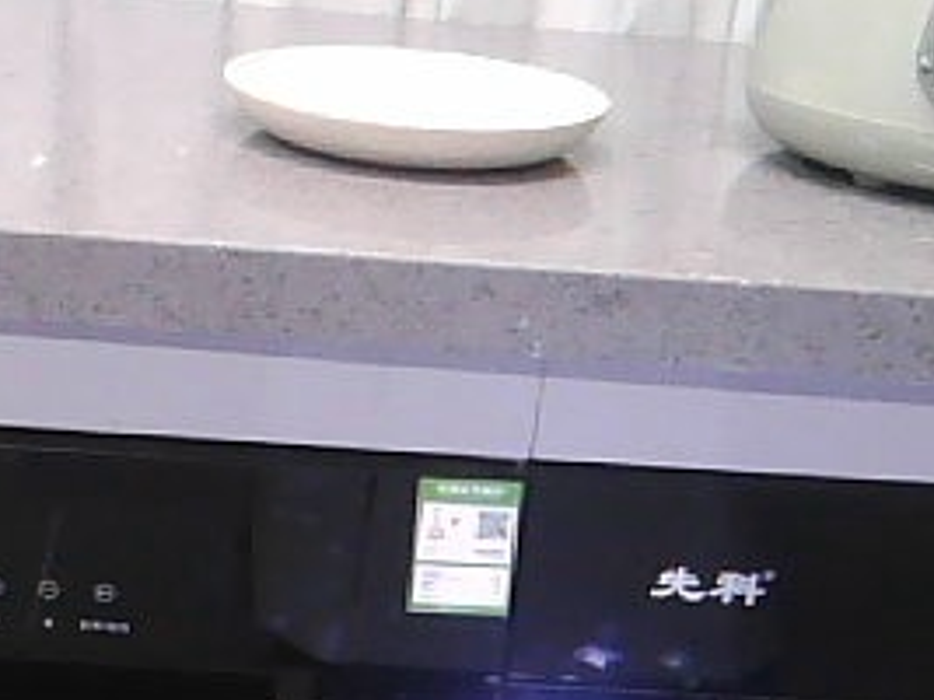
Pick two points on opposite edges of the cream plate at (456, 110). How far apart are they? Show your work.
True span ≈ 17.3 cm
Opposite edges: (237, 93), (593, 122)
Span in the image = √((593 − 237)² + (122 − 93)²) = 357 px
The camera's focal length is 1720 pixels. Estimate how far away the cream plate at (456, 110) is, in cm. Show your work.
Depth = focal length × true span / span in the image = 1720 × 17.3 / 357 = 83.4 cm
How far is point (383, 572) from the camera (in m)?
0.765
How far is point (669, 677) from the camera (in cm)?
78.8
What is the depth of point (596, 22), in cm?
129.1
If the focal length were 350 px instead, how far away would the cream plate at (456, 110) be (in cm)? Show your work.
Depth = focal length × true span / span in the image = 350 × 17.3 / 357 = 17.0 cm
